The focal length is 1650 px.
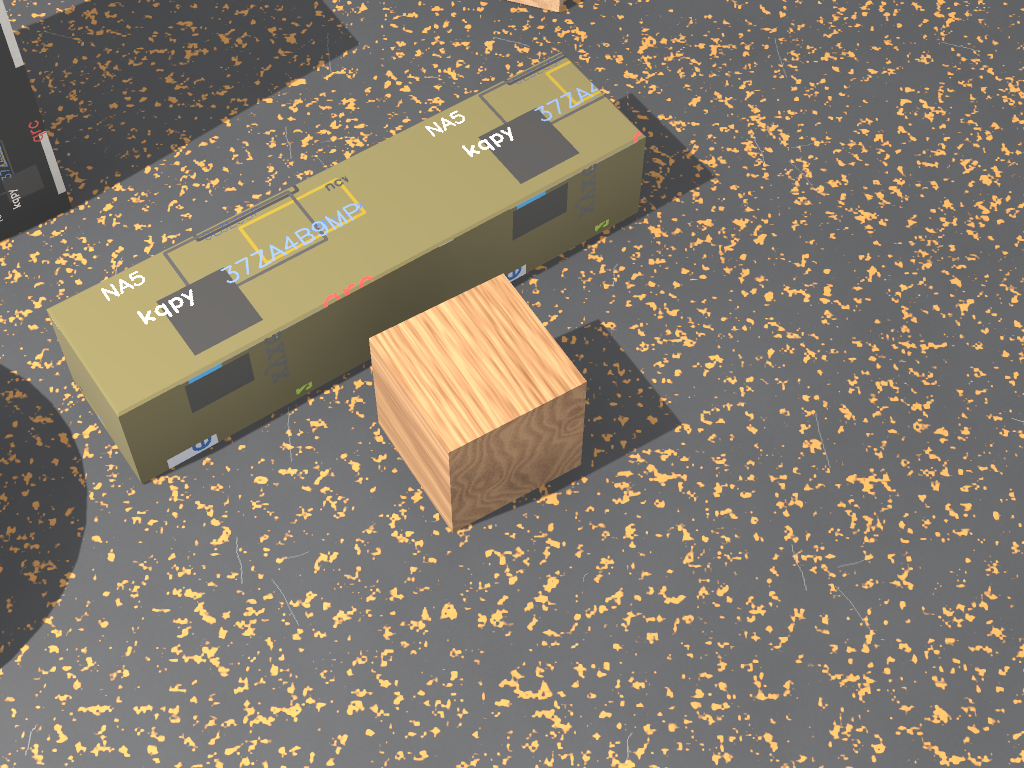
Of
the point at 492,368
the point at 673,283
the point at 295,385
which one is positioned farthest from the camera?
the point at 673,283

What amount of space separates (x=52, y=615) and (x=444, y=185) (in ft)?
0.573

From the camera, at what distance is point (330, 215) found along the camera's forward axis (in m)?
0.509

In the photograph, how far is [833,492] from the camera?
50.0 cm

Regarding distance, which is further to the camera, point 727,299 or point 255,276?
point 727,299

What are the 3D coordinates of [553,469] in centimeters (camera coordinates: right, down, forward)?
(1.2, 2.6, 49.7)

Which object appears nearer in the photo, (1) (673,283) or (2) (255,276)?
(2) (255,276)

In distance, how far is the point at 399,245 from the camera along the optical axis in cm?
50.3

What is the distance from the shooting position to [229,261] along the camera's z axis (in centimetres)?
49.9

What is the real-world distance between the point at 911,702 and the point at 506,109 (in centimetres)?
22.3

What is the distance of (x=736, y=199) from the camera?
0.565 m

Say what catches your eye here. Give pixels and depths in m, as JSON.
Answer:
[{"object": "box", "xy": [346, 262], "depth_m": 0.499}]

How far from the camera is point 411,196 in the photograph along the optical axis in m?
0.514

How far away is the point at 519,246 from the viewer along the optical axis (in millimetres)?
531

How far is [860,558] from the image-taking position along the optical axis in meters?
0.487

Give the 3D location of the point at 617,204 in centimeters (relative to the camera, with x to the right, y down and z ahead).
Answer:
(3.5, -6.0, 54.9)

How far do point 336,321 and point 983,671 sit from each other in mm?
214

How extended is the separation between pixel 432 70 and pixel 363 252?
0.123 metres
